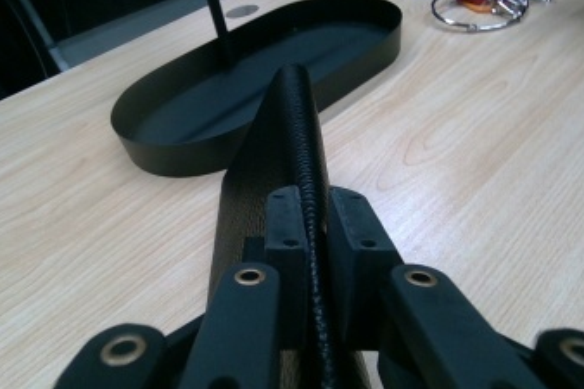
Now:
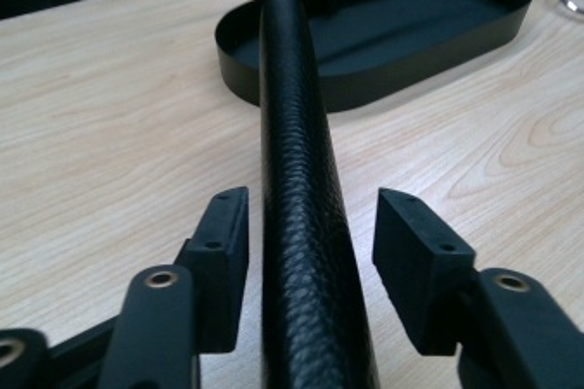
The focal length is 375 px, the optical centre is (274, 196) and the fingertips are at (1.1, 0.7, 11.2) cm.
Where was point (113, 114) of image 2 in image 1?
[25, 211]
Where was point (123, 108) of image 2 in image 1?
[35, 201]
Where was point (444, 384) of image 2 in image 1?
out of view
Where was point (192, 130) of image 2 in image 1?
[98, 212]
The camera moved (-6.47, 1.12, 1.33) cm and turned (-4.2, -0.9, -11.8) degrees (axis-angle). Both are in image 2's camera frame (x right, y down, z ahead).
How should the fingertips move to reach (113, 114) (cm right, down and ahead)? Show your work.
In image 1: (25, 211)
Lens distortion: small
With the camera's turn undone = (25, 211) rotated by (4.2, 0.9, 11.8) degrees = (37, 133)
Parallax in x = 37 - 113 = -76 px
Pixels from centre = 37 - 274 = -237 px
Depth = (focal length * move right - pixels from centre * move ahead) / parallax = (375 * (-6.47) - (-237) * 1.33) / (-76) = (-2426.25 - (-315.21)) / (-76) = -2111.04 / (-76) = 27.8 cm
Right of the camera = (x - centre x) * depth / focal length = (113 - 274) * 27.8 / 375 = -11.9 cm
Down from the camera = (y - centre y) * depth / focal length = (114 - 196) * 27.8 / 375 = -6.1 cm
Offset = (right, down, depth) - fingertips = (-11.9, -6.1, 27.8) - (1.1, 0.7, 11.2) = (-13.0, -6.8, 16.6) cm
Between the fingers? no
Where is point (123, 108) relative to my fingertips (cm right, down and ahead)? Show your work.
In image 1: (35, 201)
Lens distortion: small
With the camera's turn undone = (35, 201) rotated by (4.2, 0.9, 11.8) degrees = (48, 125)
Parallax in x = 48 - 123 = -75 px
Pixels from centre = 48 - 274 = -226 px
Depth = (focal length * move right - pixels from centre * move ahead) / parallax = (375 * (-6.47) - (-226) * 1.33) / (-75) = (-2426.25 - (-300.58)) / (-75) = -2125.67 / (-75) = 28.3 cm
Right of the camera = (x - centre x) * depth / focal length = (123 - 274) * 28.3 / 375 = -11.4 cm
Down from the camera = (y - centre y) * depth / focal length = (108 - 196) * 28.3 / 375 = -6.6 cm
Offset = (right, down, depth) - fingertips = (-11.4, -6.6, 28.3) - (1.1, 0.7, 11.2) = (-12.5, -7.3, 17.1) cm
Between the fingers? no
